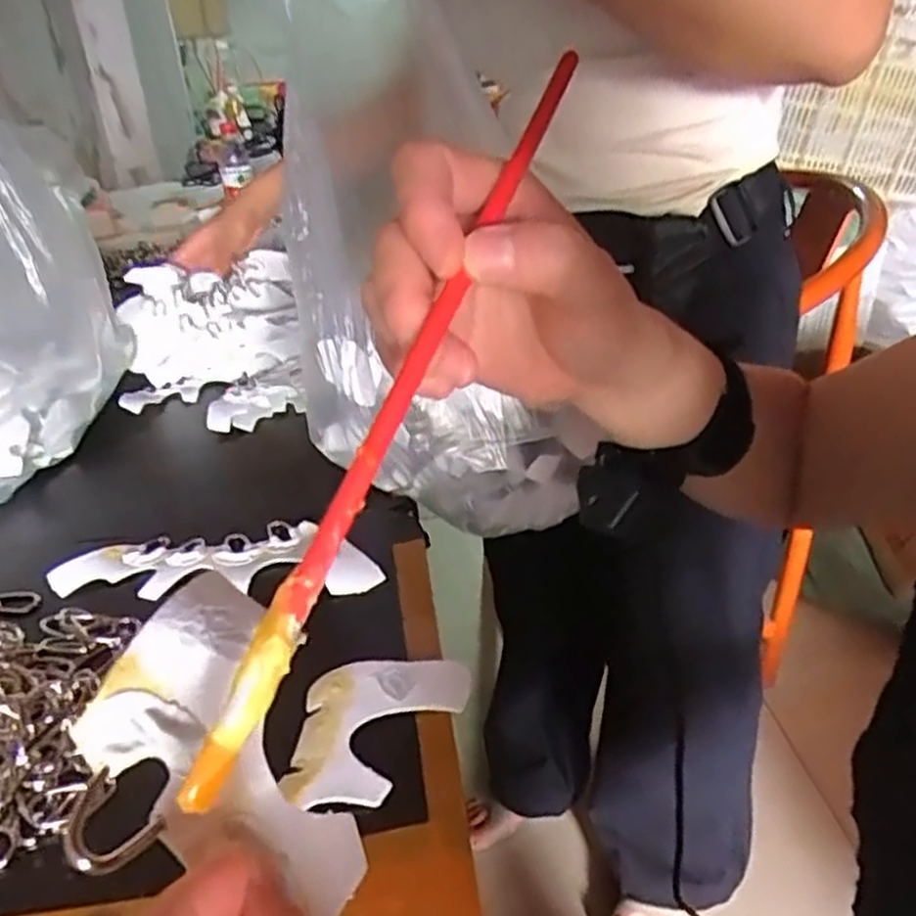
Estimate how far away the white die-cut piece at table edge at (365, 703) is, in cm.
41.9
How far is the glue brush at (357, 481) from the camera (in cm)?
21.2
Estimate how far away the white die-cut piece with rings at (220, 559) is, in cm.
55.9
